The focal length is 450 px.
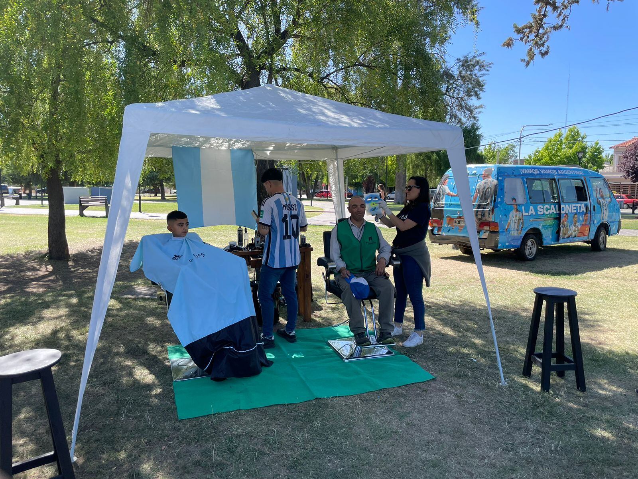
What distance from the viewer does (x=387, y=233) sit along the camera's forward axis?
583 inches

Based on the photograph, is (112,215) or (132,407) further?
(132,407)

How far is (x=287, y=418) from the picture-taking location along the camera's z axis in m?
3.14

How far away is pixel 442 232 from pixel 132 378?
7367mm

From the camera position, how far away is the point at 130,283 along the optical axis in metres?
7.26

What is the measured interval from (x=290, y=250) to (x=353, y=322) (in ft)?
3.01

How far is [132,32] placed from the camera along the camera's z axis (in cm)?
538

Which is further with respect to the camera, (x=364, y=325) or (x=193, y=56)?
(x=193, y=56)

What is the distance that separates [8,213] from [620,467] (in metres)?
24.6

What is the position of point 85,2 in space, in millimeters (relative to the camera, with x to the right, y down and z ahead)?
(-2666, -2712, 5141)

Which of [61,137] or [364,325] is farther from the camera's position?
[61,137]

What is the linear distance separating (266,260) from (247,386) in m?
1.24

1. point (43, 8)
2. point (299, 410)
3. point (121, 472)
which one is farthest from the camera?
point (43, 8)

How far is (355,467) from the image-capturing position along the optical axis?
2.62 meters

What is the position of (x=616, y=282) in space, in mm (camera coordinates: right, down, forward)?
(4973, 709, 7508)

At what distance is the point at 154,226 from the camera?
15.6 meters

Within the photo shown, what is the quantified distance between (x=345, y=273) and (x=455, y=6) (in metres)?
4.82

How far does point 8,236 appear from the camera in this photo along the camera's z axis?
1271 cm

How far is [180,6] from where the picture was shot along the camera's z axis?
16.8ft

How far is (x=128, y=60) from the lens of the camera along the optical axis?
17.4 ft

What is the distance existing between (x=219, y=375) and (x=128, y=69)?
378 centimetres

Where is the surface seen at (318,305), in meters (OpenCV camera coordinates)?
(0.00, 0.89, 6.05)

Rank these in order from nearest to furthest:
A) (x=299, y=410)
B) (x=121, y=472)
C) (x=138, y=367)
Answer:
(x=121, y=472), (x=299, y=410), (x=138, y=367)
